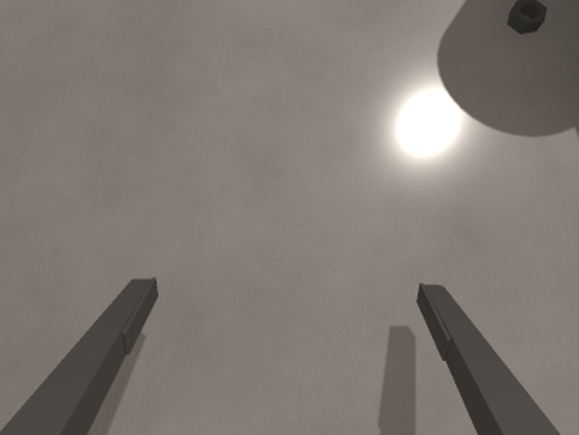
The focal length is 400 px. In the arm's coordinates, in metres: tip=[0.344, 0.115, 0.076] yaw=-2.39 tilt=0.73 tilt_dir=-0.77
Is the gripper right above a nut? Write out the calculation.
Nut: pixel (529, 12)
Spot straight below the gripper: (290, 294)
Offset right in the picture: about 0.103 m
Offset up in the picture: about 0.122 m
Picture right, in the arm's axes = (cos(yaw), sin(yaw)) = (cos(-2.39), sin(-2.39)) = (-0.731, -0.683)
Picture up, in the arm's axes = (-sin(yaw), cos(yaw)) = (0.683, -0.731)
Move = offset right * picture right + offset up * picture up = 0.103 * (-0.731, -0.683) + 0.122 * (0.683, -0.731) = (0.008, -0.160) m
Goal = tip + move = (0.344, 0.115) + (0.008, -0.160) = (0.352, -0.045) m
Length of the move = sqrt(0.008^2 + (-0.160)^2) = 0.160 m
Lined up (within 0.02 m)? 0.160 >= 0.02, so no
